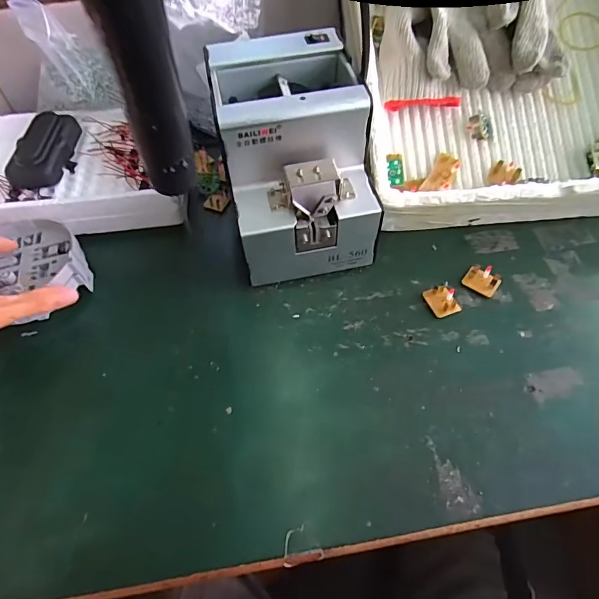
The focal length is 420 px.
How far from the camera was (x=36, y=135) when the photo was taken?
0.444 meters

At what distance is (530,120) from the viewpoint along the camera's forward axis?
1.473 feet

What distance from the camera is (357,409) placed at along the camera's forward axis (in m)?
0.340

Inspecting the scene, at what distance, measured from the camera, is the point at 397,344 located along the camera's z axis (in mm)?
368

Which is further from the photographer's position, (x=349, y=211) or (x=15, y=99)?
(x=15, y=99)

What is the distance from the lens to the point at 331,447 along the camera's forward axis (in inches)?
12.87

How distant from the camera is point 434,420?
330 millimetres

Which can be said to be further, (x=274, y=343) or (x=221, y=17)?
(x=221, y=17)

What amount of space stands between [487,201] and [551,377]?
161 mm

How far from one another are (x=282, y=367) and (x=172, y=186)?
173 millimetres

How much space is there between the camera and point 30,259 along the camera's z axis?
401 mm

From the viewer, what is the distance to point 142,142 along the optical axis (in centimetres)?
25.5

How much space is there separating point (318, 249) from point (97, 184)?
0.252 meters

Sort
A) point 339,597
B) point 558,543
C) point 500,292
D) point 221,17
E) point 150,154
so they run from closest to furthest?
point 150,154 → point 500,292 → point 221,17 → point 339,597 → point 558,543

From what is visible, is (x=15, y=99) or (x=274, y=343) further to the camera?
(x=15, y=99)

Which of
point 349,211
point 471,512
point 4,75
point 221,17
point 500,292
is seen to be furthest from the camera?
point 4,75

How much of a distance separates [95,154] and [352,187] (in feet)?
0.964

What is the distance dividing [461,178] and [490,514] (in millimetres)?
319

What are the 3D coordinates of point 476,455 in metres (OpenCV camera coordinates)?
(0.134, 0.118, 0.313)

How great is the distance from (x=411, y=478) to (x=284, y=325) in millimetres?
164

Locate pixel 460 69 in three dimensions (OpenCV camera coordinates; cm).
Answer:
(16.6, -23.8, 42.8)

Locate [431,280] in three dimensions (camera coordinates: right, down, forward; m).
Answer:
(0.129, -0.019, 0.405)

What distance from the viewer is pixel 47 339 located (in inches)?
15.40
